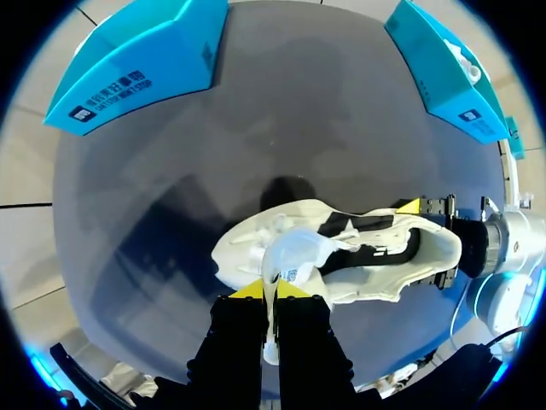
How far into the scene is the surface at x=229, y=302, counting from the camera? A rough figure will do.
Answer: approximately 8 centimetres
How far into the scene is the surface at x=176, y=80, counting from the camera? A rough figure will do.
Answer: approximately 18 centimetres
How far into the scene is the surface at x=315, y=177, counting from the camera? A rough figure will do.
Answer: approximately 23 centimetres
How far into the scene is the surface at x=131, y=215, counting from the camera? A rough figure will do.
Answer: approximately 23 centimetres
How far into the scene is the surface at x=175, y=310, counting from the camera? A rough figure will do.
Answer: approximately 23 centimetres
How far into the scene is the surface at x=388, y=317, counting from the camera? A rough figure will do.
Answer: approximately 24 centimetres
